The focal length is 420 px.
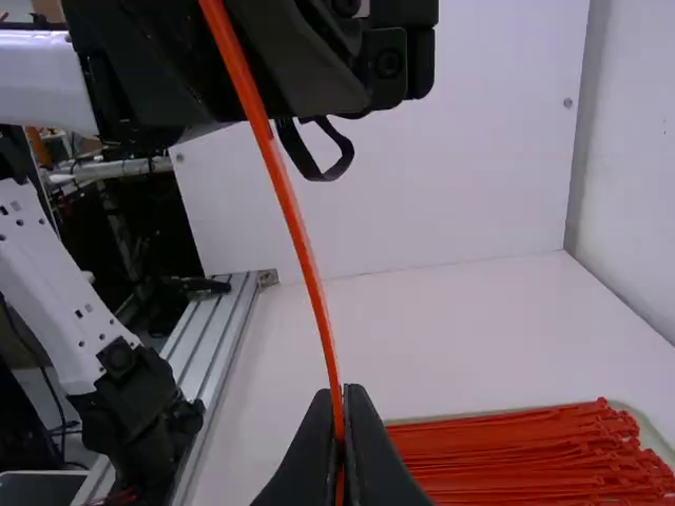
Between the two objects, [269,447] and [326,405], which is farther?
[269,447]

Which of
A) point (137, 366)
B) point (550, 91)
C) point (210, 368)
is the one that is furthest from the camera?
point (550, 91)

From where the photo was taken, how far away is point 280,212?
0.829 m

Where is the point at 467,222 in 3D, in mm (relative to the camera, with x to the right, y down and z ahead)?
(263, -71, 843)

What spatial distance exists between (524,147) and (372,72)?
2.539 feet

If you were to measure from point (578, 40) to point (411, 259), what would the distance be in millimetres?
490

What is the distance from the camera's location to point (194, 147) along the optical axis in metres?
0.771

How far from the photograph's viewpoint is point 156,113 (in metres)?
0.090

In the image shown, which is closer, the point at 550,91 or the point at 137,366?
the point at 137,366

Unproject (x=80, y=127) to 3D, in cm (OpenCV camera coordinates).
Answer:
(-14.3, -7.3, 22.7)

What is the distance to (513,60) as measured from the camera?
717 millimetres

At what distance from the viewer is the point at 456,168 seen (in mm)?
796

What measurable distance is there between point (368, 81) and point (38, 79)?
0.709ft

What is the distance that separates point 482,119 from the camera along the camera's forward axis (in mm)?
760

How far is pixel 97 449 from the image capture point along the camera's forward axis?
398 mm

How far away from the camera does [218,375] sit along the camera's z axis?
60.7 cm

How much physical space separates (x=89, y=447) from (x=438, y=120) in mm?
709
